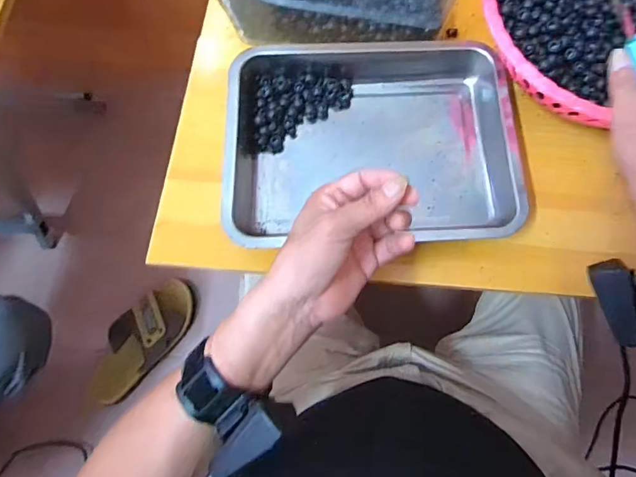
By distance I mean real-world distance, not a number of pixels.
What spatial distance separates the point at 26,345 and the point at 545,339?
705 millimetres

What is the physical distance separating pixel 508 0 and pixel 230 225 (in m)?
0.393

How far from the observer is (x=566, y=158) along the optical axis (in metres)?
0.500

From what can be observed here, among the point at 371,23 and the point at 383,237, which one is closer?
the point at 383,237

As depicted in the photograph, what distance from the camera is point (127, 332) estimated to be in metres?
0.947

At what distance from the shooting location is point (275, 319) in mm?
340

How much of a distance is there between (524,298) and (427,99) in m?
0.327

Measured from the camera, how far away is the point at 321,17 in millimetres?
527

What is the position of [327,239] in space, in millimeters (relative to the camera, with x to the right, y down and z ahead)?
(8, 0, 329)

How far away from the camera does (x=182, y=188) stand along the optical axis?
0.532m

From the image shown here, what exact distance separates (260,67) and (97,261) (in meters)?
0.793

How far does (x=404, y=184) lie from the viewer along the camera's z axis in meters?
0.329

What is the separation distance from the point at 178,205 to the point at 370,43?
0.296 m

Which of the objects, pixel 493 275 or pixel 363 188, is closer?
pixel 363 188

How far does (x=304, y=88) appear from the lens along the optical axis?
21.08 inches

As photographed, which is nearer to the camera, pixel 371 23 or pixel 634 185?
pixel 634 185

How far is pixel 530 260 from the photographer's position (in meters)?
0.466

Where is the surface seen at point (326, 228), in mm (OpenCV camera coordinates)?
(7, -8, 330)

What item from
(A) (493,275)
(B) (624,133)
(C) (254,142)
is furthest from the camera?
(C) (254,142)

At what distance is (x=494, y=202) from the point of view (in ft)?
1.569

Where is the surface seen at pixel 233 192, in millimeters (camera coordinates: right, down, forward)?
(-86, -48, 476)

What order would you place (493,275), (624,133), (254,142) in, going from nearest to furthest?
(624,133) → (493,275) → (254,142)

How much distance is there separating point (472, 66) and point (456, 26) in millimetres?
86
